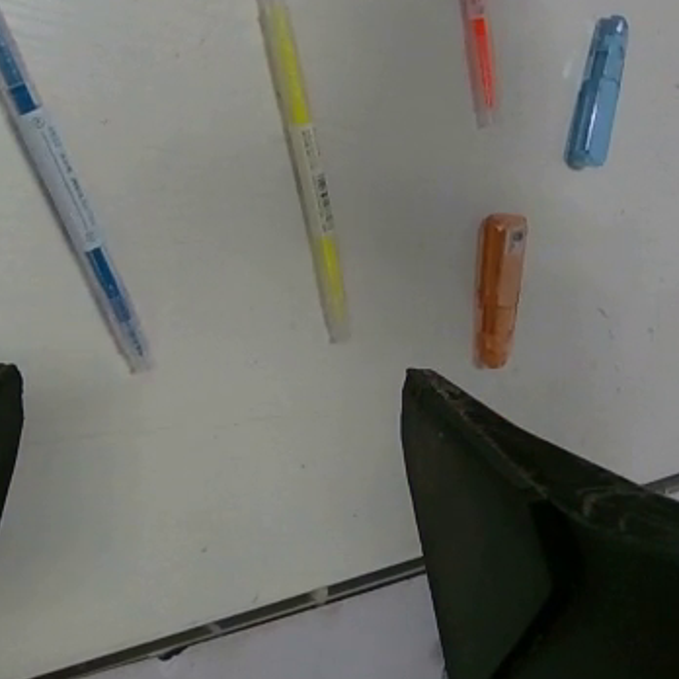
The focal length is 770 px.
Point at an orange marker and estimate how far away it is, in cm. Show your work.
Pixel: (504, 233)
Opposite edges: (493, 367), (504, 216)
Size in the image = √((504 − 493)² + (367 − 216)²) = 151 px
Real size ≈ 8.5 cm
Distance = focal length × real size ÷ size in the image = 770 × 8.5 ÷ 151 = 43.3 cm
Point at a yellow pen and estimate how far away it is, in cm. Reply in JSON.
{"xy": [274, 12], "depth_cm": 28.1}
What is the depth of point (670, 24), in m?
0.488
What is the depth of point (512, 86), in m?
0.392
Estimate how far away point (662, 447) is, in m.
0.629
